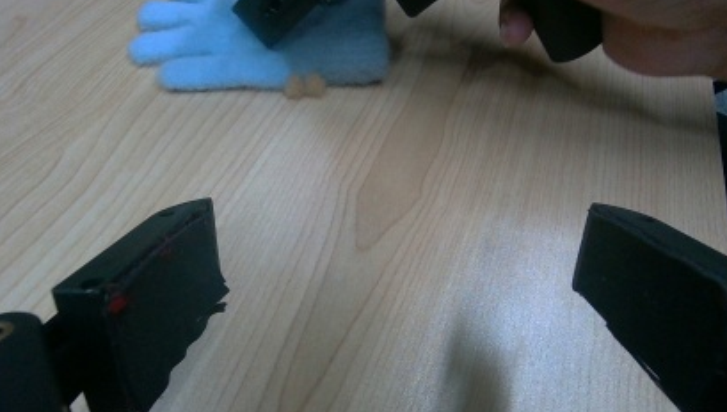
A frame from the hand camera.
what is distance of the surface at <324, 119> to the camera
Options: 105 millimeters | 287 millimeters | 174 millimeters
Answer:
174 millimeters
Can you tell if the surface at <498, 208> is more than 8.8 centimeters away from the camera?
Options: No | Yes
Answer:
Yes
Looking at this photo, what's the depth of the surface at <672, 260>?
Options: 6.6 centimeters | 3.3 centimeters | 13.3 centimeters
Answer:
6.6 centimeters
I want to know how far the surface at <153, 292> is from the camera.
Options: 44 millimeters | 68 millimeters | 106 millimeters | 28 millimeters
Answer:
68 millimeters
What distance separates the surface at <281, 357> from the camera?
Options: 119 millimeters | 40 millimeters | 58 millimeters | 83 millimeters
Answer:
119 millimeters
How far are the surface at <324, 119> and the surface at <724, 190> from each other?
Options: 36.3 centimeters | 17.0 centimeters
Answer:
17.0 centimeters
